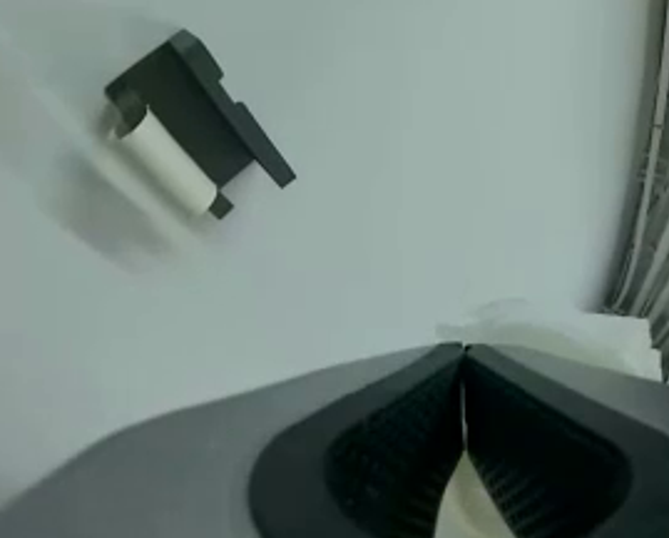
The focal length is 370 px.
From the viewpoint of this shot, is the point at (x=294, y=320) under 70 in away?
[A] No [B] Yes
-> [B] Yes
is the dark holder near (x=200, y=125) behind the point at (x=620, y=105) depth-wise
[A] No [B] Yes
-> [A] No
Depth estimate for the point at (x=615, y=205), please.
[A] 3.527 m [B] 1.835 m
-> [B] 1.835 m
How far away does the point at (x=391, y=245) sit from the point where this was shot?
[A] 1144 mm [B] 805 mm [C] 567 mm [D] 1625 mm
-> [B] 805 mm
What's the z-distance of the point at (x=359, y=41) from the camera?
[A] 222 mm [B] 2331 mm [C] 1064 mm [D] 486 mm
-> [D] 486 mm
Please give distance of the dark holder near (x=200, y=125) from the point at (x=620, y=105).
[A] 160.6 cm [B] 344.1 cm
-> [A] 160.6 cm
